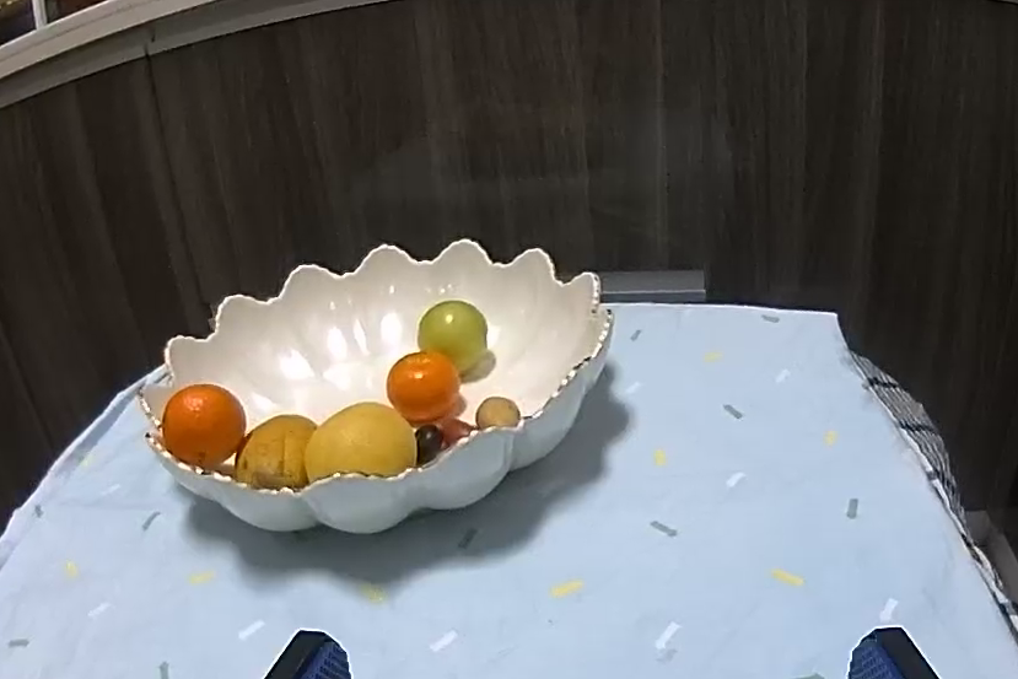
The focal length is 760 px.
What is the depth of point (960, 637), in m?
0.285
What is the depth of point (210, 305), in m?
0.812
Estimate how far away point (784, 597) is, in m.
0.321
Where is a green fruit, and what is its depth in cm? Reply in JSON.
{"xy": [453, 325], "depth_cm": 47.5}
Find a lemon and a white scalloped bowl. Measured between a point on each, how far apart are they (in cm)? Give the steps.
Lemon: pixel (365, 436), depth ≈ 35.8 cm
White scalloped bowl: pixel (317, 348), depth ≈ 51.2 cm
Offset in the image plane ≈ 10.7 cm
Depth offset = 51.2 − 35.8 = 15.4 cm
Total distance = √(offset in the image plane² + depth offset²) = √(10.7² + 15.4²) = 18.8 cm
